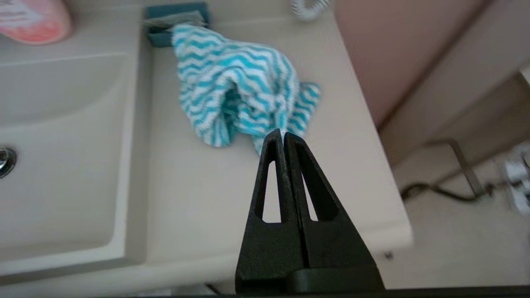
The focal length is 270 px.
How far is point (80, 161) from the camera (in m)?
0.477
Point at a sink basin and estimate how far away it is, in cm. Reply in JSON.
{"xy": [74, 111], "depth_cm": 50.3}
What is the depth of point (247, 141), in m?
0.443
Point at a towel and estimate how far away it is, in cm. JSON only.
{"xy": [234, 68], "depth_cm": 35.2}
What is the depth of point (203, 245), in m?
0.377
